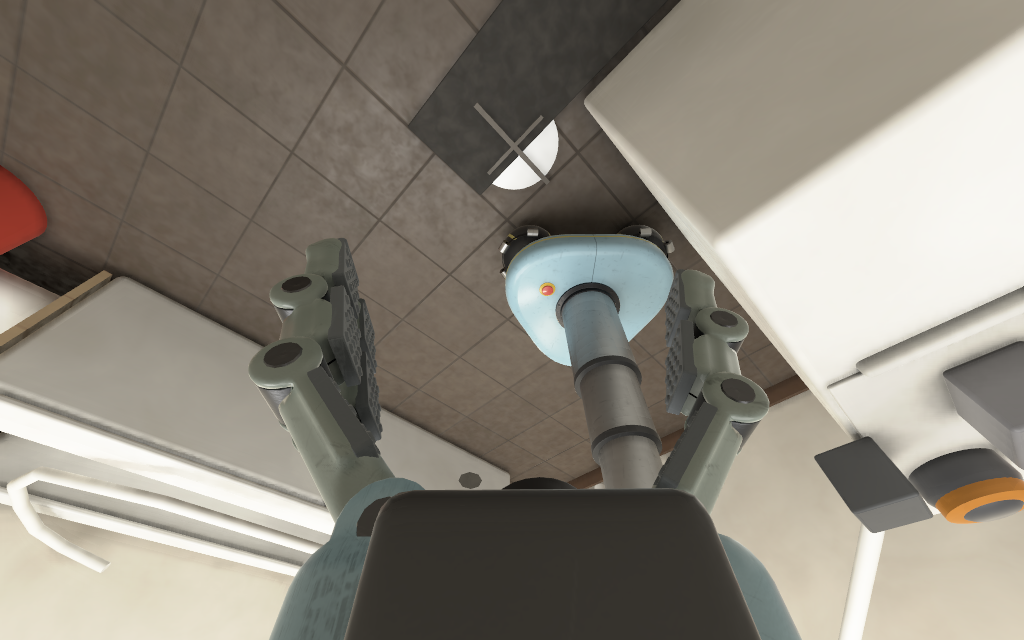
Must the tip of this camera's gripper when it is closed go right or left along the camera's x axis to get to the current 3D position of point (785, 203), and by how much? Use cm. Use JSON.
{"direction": "right", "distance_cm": 24.9}

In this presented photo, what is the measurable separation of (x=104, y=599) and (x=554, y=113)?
233.5cm

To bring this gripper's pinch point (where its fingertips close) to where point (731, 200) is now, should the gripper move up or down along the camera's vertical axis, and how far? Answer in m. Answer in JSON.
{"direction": "up", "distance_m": 0.111}

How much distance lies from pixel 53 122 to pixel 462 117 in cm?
115.3

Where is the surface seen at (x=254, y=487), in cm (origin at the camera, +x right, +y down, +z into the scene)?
(-87.6, 57.0, 127.0)

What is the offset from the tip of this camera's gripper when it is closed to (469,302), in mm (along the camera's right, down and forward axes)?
(-168, -56, 1310)

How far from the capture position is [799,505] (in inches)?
58.02

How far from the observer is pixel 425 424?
194.4 cm

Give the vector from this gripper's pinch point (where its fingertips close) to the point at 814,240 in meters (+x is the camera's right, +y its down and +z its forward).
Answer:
(0.293, -0.065, 0.218)

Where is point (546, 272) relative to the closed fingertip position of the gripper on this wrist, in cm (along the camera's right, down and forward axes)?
(9.7, -12.4, 92.5)

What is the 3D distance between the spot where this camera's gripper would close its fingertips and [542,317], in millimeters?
1033

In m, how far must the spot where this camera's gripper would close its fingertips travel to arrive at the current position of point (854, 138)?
0.37

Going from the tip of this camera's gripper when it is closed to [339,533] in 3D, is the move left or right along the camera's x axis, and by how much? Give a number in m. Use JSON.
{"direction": "left", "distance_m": 0.027}

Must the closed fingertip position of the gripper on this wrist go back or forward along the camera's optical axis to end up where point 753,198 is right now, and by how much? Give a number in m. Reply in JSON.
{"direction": "forward", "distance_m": 0.218}

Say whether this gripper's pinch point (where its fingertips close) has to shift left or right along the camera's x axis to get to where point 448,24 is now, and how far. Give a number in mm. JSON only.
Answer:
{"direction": "left", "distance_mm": 159}

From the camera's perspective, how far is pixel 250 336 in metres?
1.55

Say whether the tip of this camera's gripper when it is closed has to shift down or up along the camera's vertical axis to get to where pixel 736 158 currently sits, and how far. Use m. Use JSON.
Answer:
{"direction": "up", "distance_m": 0.168}

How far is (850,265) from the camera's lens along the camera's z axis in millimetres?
381

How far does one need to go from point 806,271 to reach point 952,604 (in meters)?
1.51

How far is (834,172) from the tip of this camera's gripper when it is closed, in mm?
351
